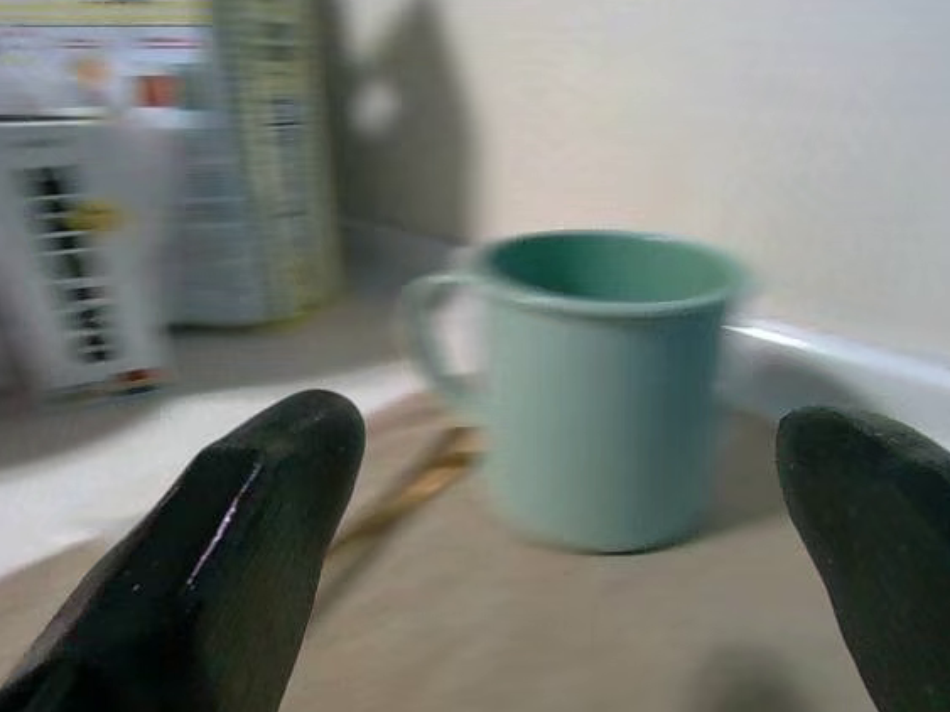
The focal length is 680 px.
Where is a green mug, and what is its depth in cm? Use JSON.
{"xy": [594, 404], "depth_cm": 19.5}
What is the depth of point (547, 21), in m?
0.34
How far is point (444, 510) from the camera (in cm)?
22.8
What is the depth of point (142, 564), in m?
0.06
